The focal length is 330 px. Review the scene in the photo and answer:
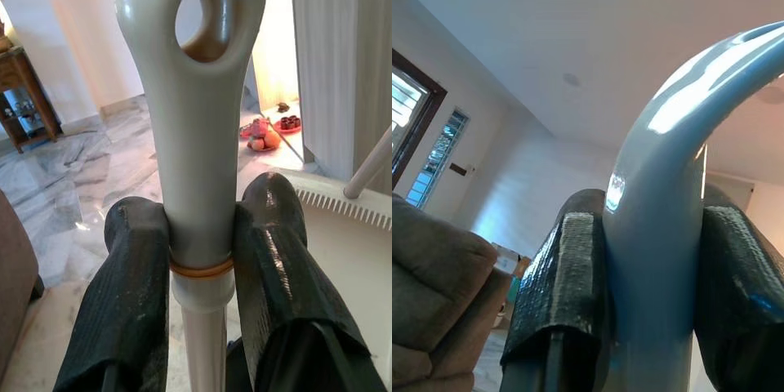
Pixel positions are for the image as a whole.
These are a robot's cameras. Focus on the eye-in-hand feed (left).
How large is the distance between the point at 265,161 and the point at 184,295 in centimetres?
149.1

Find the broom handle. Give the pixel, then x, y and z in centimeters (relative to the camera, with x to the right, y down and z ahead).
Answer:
[196, 163], at (0.0, -0.8, 7.9)

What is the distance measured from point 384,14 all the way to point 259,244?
3.153 feet

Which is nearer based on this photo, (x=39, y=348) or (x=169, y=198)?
(x=169, y=198)

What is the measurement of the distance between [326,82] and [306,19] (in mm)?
212

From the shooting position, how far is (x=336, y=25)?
91.0cm

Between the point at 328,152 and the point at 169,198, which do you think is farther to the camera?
the point at 328,152

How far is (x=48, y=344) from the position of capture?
0.997 meters

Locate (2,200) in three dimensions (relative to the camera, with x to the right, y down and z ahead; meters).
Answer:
(-0.600, 0.014, 0.999)

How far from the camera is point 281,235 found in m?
0.076

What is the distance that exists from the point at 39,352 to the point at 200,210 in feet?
3.675

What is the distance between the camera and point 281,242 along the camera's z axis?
0.242 feet

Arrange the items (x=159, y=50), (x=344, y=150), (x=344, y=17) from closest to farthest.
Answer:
(x=159, y=50) < (x=344, y=17) < (x=344, y=150)

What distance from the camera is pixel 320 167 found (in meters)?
1.372

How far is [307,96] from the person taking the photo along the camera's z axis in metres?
1.241

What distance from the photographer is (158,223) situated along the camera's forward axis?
0.085 m

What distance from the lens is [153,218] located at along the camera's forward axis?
3.41 inches

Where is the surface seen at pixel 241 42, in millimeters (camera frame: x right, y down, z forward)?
(9, -32, 70)
